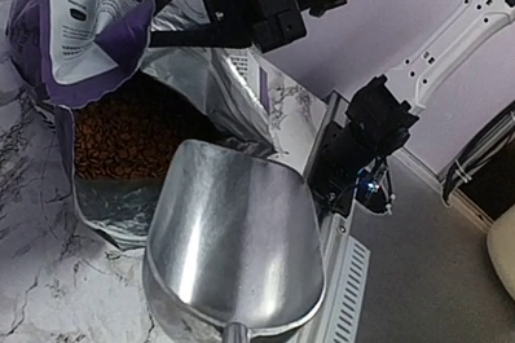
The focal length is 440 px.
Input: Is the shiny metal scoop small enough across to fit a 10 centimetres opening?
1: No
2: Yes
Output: 2
